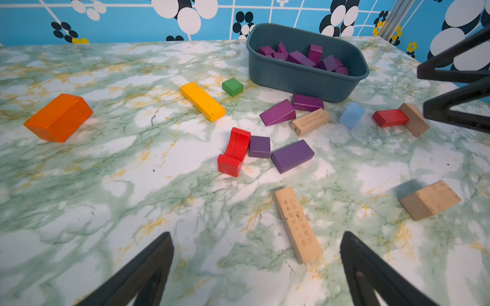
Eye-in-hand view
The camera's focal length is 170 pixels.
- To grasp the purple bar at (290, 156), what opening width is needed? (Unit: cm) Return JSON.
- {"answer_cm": 3.2}
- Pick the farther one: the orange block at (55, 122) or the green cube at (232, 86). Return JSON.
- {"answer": "green cube"}
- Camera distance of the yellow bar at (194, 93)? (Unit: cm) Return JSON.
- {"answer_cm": 30.3}
